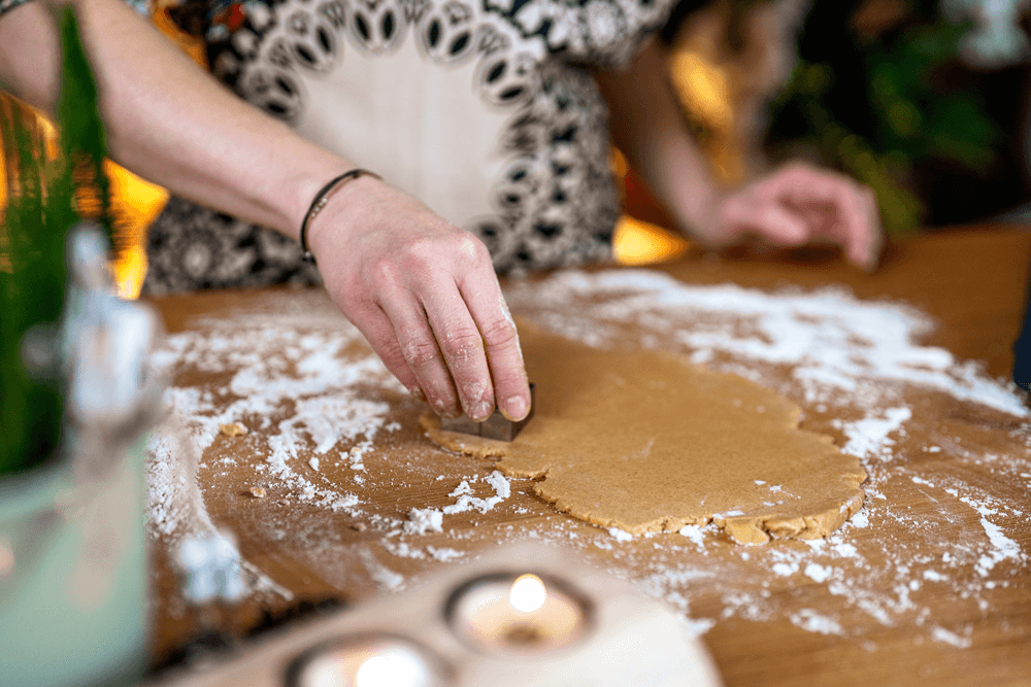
Q1. Looking at this picture, how long is the tealight candle at (519, 614)?
(A) 6.5 centimetres (B) 14.7 centimetres (C) 4.4 centimetres (D) 9.8 centimetres
A1. (C)

Q2. How far is the tealight candle at (519, 614) from me, looking through this camera?
(A) 9.4 centimetres (B) 20.8 centimetres (C) 14.0 centimetres (D) 30.8 centimetres
A2. (D)

